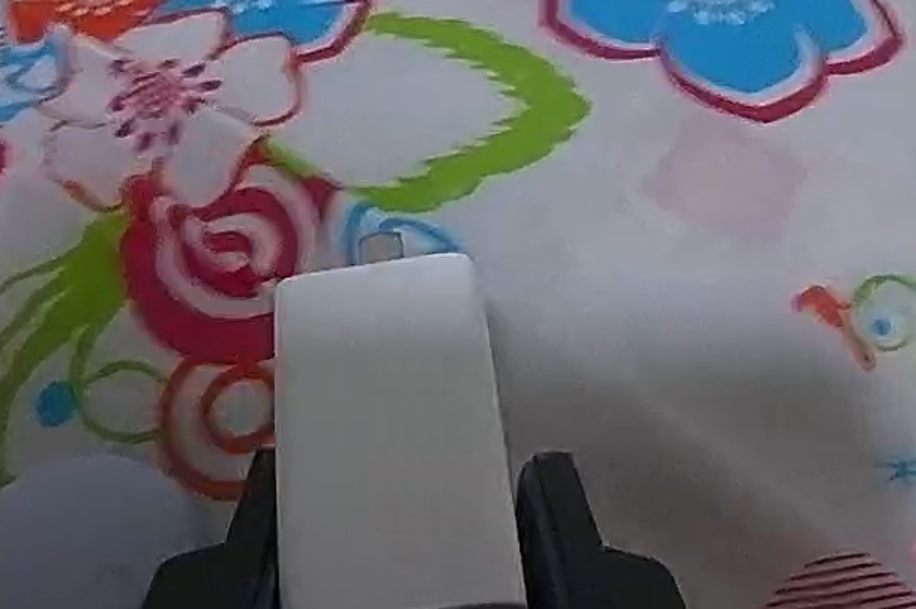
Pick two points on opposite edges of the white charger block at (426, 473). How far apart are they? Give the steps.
Real span ≈ 2.5 cm
Edge pixels: (278, 491), (508, 464)
Span in the image = √((508 - 278)² + (491 - 464)²) = 232 px
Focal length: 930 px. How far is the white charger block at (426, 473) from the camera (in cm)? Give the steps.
Depth = focal length · real span / span in the image = 930 · 2.5 / 232 = 10.0 cm
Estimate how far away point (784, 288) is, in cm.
14.5
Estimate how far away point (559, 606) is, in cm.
8.7
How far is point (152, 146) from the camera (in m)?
0.194
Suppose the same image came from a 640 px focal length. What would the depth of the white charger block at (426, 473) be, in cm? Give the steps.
Depth = focal length · real span / span in the image = 640 · 2.5 / 232 = 6.9 cm
